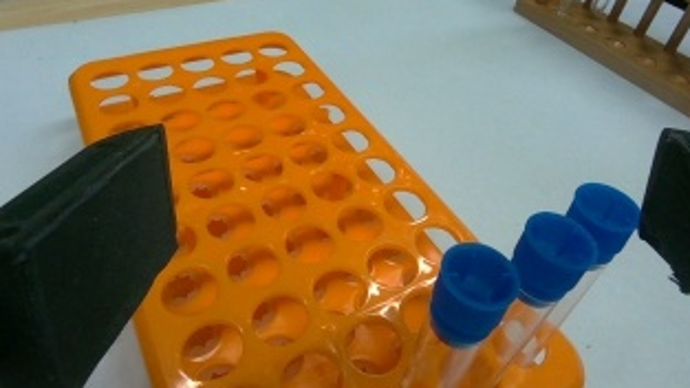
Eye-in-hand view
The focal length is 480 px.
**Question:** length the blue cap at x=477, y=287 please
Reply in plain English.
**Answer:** I'd say 2.1 cm.

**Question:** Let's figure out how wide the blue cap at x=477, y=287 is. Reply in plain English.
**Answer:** That'd be about 1.4 cm.

